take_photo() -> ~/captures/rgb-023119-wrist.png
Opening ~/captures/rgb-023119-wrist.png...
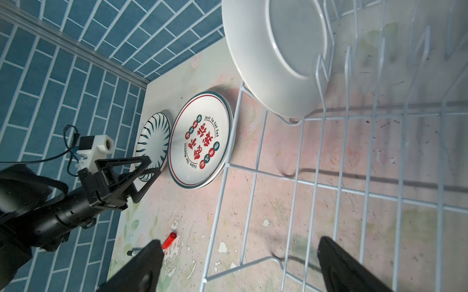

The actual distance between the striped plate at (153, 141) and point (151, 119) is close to 0.073 metres.
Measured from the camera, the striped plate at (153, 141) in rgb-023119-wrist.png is 0.542 metres away.
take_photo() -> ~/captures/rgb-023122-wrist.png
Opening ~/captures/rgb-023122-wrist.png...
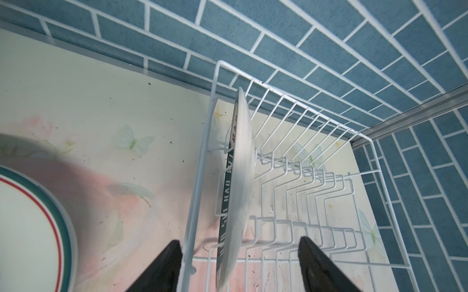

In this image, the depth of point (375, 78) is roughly 0.345 metres.
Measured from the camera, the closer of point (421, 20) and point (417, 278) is point (421, 20).
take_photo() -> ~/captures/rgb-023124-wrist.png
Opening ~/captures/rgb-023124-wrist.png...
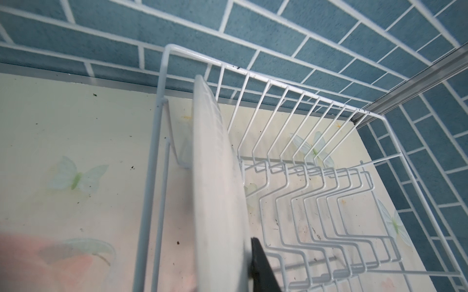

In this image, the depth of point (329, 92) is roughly 0.385 metres.
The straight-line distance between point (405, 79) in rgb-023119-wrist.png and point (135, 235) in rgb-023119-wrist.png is 0.665 metres.
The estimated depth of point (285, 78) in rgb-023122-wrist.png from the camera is 0.335 metres.
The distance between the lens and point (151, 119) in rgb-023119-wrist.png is 0.553 metres.
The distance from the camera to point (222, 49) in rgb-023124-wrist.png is 0.237 metres.
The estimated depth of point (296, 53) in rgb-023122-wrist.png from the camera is 0.287 metres.
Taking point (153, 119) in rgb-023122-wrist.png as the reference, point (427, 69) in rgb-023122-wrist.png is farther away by 0.078 metres.
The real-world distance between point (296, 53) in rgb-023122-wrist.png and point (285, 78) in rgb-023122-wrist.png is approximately 0.053 metres.
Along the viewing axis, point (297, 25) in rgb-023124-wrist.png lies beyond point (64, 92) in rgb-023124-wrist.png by 0.034 metres.
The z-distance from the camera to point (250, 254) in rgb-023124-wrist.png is 0.075 metres.
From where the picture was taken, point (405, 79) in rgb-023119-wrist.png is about 0.195 metres away.
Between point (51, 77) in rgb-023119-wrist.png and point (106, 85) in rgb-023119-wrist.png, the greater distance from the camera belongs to point (106, 85) in rgb-023119-wrist.png.
